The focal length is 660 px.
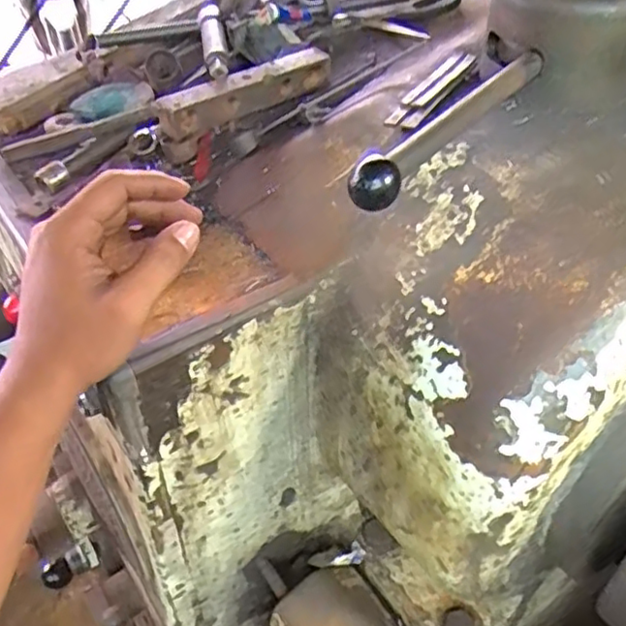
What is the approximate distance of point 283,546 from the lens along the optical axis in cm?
60.7

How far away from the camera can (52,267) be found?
0.332m

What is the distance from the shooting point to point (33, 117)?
591 millimetres

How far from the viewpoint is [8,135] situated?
0.609 metres

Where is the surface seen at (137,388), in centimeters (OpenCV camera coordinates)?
(-10.3, 4.4, 37.9)

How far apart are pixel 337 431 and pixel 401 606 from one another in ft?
0.665

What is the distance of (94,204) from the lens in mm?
342

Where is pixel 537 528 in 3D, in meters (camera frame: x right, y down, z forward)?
(0.140, 0.134, 0.414)

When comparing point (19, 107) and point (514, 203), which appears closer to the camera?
point (514, 203)

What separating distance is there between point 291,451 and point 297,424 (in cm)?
3.0

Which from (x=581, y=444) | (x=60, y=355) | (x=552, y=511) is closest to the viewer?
(x=60, y=355)

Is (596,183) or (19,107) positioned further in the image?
(19,107)

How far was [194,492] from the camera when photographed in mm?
474

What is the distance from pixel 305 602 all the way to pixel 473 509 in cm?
23.6

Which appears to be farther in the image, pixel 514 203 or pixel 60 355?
pixel 514 203

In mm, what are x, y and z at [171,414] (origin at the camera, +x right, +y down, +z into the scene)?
(-89, 64, 410)

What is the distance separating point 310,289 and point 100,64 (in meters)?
0.349

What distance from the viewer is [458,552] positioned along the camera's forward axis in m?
0.421

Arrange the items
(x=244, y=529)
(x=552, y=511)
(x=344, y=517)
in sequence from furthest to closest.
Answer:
(x=344, y=517) > (x=244, y=529) > (x=552, y=511)

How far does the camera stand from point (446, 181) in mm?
419

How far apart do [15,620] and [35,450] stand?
1.397 m

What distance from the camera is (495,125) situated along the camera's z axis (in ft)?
1.469

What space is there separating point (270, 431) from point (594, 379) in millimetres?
236
